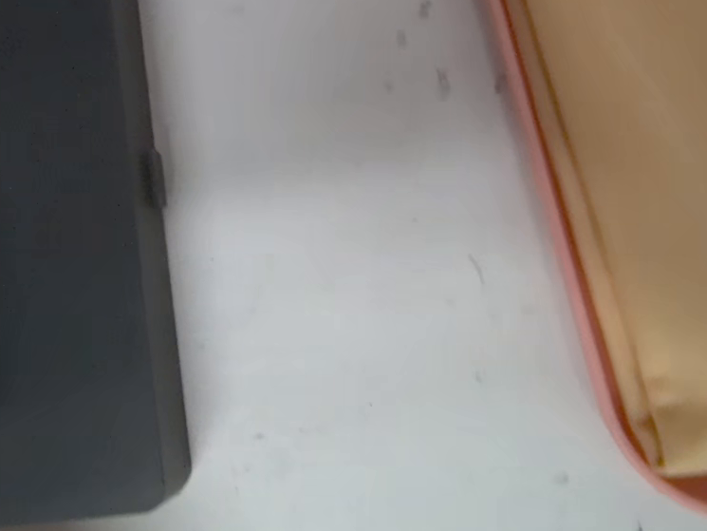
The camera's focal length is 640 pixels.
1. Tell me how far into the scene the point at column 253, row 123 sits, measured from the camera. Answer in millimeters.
216 mm
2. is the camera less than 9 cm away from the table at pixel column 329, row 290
No
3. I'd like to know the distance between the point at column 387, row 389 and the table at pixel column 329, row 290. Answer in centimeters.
3.5 cm
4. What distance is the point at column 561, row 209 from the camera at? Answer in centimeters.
20.2 cm
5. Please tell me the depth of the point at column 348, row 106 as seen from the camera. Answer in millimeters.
216 mm
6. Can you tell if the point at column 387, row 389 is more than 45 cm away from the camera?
No
